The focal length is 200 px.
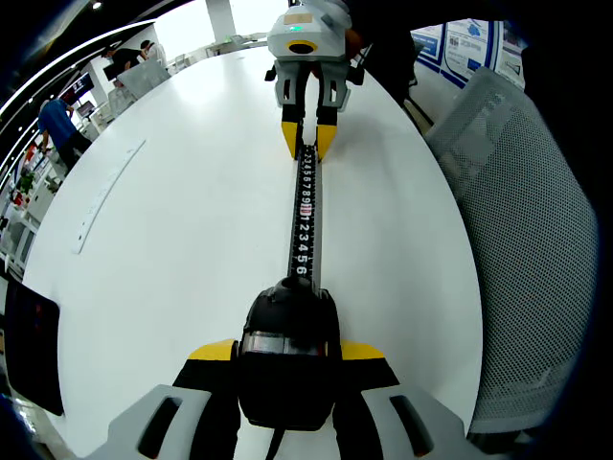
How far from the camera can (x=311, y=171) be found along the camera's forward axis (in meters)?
0.224

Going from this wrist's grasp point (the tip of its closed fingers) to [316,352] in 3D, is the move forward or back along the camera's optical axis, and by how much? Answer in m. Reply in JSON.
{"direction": "back", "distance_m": 0.036}

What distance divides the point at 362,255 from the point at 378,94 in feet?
1.413

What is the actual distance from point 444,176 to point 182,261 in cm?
37.5

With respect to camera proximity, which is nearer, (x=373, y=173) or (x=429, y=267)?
(x=429, y=267)

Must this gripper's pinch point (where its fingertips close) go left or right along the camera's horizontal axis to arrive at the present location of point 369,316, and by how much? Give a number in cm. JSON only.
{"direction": "right", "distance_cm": 5.6}

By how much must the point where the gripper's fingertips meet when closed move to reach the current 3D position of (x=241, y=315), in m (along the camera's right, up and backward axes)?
(-0.049, -0.002, -0.044)

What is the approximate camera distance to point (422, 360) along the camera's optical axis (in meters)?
0.128

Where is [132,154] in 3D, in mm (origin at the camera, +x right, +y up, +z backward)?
(-380, 204, -325)

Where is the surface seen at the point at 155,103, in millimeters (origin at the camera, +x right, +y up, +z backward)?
(-579, 575, -536)

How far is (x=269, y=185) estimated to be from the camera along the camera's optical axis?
0.739ft

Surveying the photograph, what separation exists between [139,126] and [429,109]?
2.230 m

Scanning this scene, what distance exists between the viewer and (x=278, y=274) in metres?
0.175

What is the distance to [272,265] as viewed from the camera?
7.05 inches

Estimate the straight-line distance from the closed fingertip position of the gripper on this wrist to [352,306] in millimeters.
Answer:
60

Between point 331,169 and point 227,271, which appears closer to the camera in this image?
point 227,271

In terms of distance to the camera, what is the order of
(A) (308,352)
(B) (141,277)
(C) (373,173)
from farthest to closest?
(C) (373,173)
(B) (141,277)
(A) (308,352)

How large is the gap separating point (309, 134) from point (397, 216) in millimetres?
174

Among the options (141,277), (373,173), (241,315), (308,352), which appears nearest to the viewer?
(308,352)

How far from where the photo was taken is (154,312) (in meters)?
0.162

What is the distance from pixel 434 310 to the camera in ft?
0.484

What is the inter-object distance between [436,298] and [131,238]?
35.9cm

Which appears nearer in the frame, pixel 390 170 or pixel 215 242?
pixel 215 242

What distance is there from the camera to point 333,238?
0.188 metres

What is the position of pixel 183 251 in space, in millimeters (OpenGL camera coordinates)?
(-119, -9, -192)

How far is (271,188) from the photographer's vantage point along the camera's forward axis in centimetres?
22.2

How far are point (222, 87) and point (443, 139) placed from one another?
59.5cm
